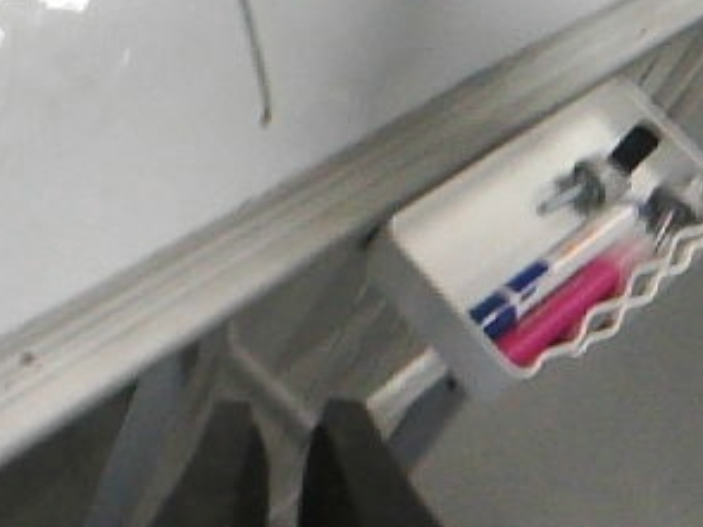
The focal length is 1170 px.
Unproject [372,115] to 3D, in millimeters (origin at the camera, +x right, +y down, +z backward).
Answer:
(5, -37, -291)

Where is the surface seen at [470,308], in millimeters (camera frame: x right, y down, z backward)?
(50, 19, -502)

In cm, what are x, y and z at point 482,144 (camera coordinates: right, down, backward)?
(3.5, -3.2, -31.6)

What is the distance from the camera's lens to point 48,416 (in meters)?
0.223

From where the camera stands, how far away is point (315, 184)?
10.85 inches

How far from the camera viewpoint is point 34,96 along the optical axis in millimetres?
217

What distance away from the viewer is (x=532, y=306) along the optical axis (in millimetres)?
510

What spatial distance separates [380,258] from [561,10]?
0.172 metres

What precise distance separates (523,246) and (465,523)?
2.944ft

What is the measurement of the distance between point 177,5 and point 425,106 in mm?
88

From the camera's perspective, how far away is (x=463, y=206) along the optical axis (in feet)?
1.769

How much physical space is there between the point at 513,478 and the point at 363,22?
1.215 metres

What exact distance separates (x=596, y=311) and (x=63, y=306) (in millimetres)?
328

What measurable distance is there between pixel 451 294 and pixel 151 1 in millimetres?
289

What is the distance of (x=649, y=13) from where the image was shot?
15.13 inches

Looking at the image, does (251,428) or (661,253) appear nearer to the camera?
(251,428)

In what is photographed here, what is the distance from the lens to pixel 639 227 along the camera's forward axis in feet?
1.887

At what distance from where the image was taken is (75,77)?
223mm

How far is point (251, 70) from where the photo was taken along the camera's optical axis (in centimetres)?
25.8
